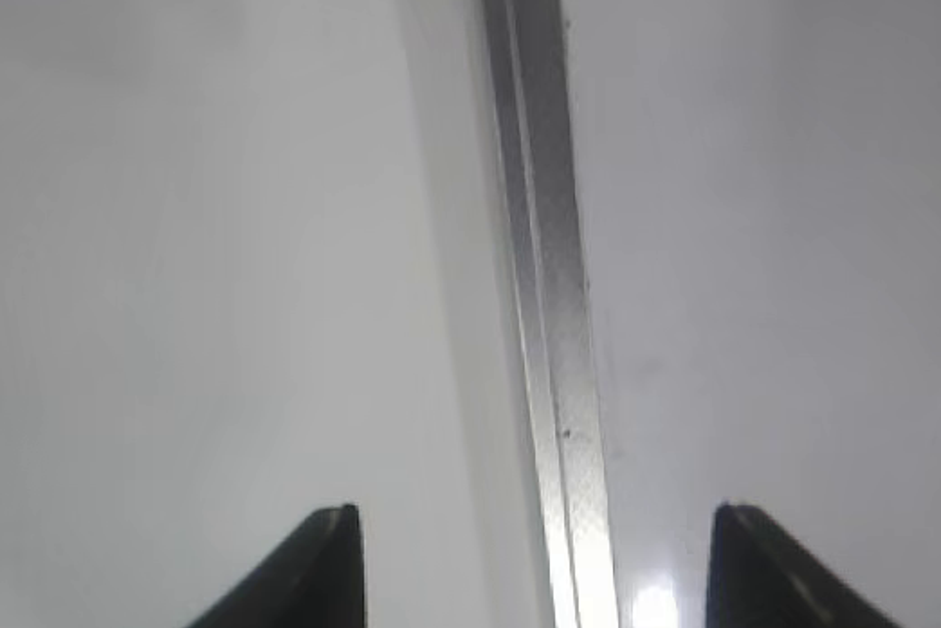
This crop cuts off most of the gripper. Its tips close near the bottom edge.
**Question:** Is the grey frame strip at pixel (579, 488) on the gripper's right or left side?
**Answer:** Right.

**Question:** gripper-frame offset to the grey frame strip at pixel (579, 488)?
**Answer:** Right by 0.5 in, down by 1.8 in, forward by 4.2 in.

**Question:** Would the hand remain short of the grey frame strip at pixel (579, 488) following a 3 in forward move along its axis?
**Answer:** Yes.

